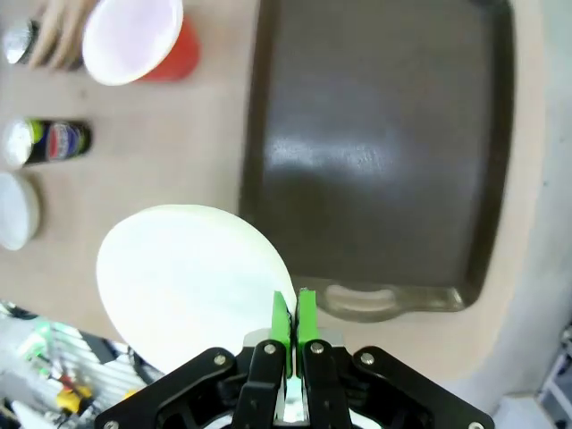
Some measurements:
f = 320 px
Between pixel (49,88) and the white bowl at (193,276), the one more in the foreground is the white bowl at (193,276).
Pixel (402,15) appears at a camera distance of 285 mm.
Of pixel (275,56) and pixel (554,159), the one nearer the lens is pixel (275,56).
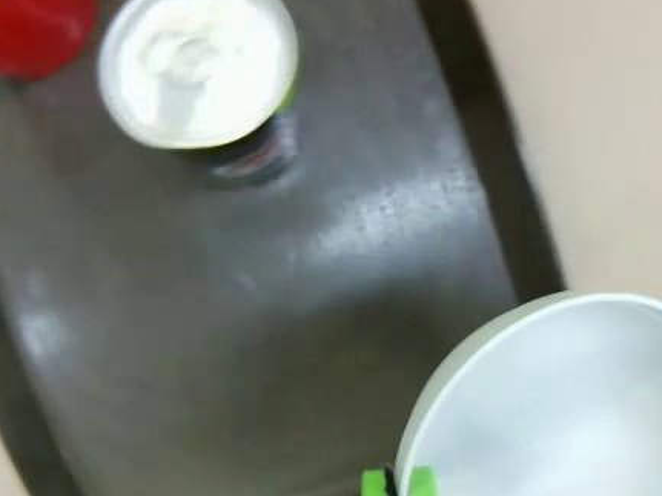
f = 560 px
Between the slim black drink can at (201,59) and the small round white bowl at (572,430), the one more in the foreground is the slim black drink can.
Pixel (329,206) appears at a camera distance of 249 mm.
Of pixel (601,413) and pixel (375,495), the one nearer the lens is pixel (375,495).
